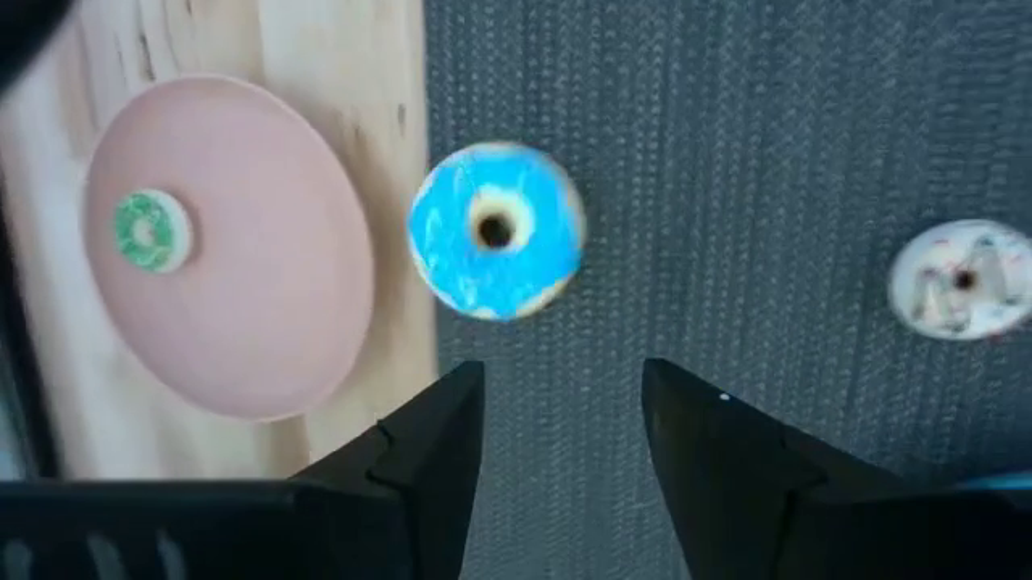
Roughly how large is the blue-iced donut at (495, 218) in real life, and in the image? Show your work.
True size: about 8.1 cm
Edges: (434, 292), (559, 168)
Apparent size = sqrt((559 - 434)^2 + (292 - 168)^2) = 176 px
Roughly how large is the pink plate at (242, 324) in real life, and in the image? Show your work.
True size: about 19.1 cm
Edges: (177, 79), (281, 416)
Apparent size = sqrt((281 - 177)^2 + (416 - 79)^2) = 353 px
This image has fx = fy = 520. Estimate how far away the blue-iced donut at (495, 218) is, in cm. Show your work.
Depth = focal length * true size / apparent size = 520 * 8.1 / 176 = 23.9 cm
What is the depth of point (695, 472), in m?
0.08
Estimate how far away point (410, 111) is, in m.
0.27
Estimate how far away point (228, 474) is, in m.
0.36
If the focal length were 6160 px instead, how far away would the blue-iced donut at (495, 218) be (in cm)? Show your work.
Depth = focal length * true size / apparent size = 6160 * 8.1 / 176 = 283.5 cm
